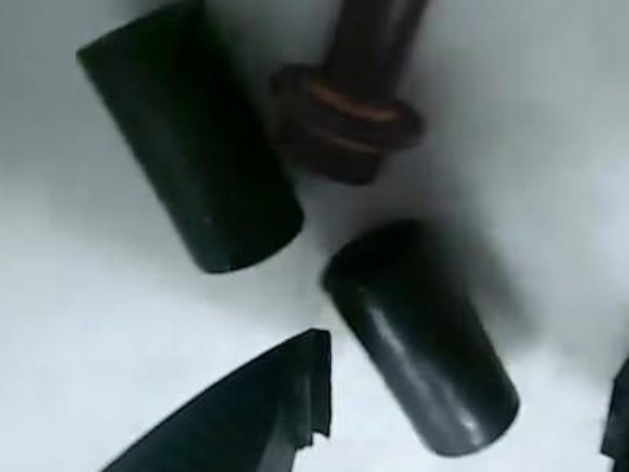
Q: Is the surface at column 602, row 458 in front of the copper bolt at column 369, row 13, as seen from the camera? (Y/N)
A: N
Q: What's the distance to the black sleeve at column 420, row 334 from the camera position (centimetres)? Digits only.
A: 10.9
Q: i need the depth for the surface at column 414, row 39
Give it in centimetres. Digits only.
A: 9.8
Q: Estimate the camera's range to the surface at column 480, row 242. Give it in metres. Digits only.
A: 0.116
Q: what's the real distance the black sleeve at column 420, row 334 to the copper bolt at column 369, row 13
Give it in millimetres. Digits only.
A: 47
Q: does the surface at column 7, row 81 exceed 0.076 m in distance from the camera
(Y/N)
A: Y
